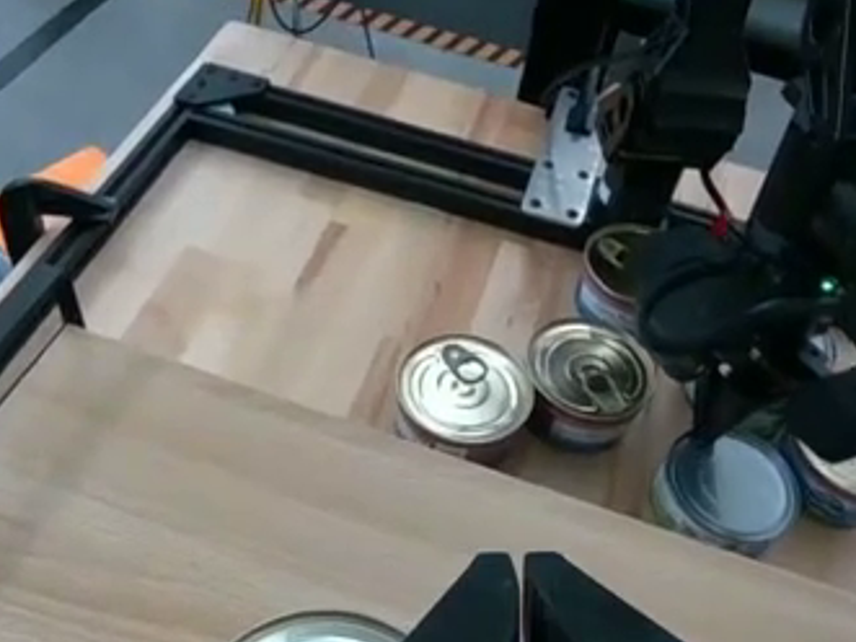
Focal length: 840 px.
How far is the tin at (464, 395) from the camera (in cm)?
51.0
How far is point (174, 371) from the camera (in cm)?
36.7
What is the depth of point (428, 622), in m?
0.083
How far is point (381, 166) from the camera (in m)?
0.679
